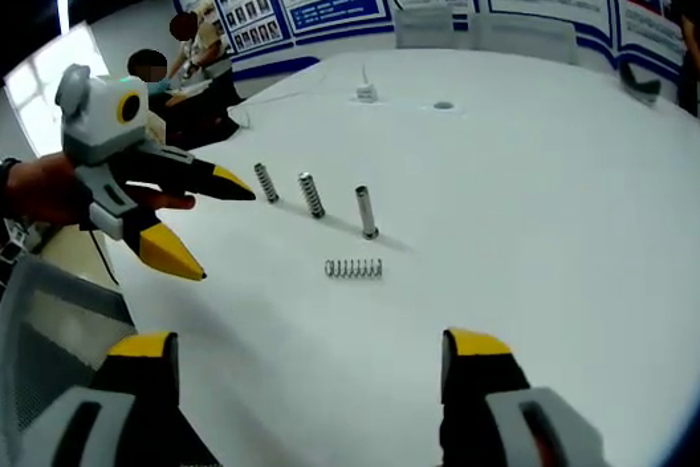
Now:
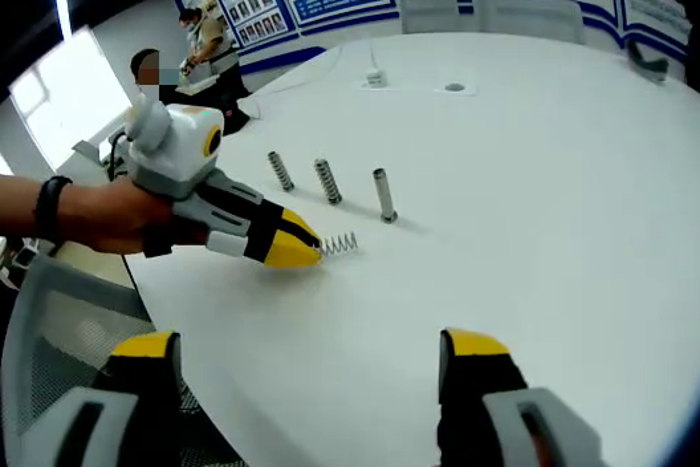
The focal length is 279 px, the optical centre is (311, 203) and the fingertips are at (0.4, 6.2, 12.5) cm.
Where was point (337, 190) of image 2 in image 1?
[320, 204]
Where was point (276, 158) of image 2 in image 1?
[262, 170]
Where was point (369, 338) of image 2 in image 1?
[351, 350]
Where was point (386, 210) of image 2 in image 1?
[367, 227]
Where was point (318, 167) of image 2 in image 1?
[303, 182]
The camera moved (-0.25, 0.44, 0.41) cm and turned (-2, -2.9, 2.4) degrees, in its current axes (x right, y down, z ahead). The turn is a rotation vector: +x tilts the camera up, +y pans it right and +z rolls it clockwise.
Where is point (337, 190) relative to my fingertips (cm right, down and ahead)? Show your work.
Same point in image 1: (320, 204)
Lens distortion: small
Corrected for the turn = (320, 204) rotated by (2, 2.9, -2.4) degrees = (334, 194)
Parallax in y = 194 - 190 = 4 px, too small to triangulate
Estimated depth ≈ 31.4 cm
Right of the camera = (x - centre x) × depth / focal length = (337 - 311) × 31.4 / 279 = 2.9 cm
Down from the camera = (y - centre y) × depth / focal length = (190 - 203) × 31.4 / 279 = -1.5 cm
Offset = (right, down, depth) - fingertips = (2.9, -1.5, 31.4) - (0.4, 6.2, 12.5) = (2.5, -7.7, 18.9) cm
Is that point where the fingertips would close? no
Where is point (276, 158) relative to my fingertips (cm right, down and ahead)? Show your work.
Same point in image 1: (262, 170)
Lens distortion: small
Corrected for the turn = (262, 170) rotated by (2, 2.9, -2.4) degrees = (275, 162)
Parallax in y = 162 - 158 = 4 px, too small to triangulate
Estimated depth ≈ 34.4 cm
Right of the camera ≈ -4.3 cm
Down from the camera ≈ -5.7 cm
Offset = (right, down, depth) - fingertips = (-4.3, -5.7, 34.4) - (0.4, 6.2, 12.5) = (-4.7, -11.9, 21.9) cm
Is that point where the fingertips would close? no
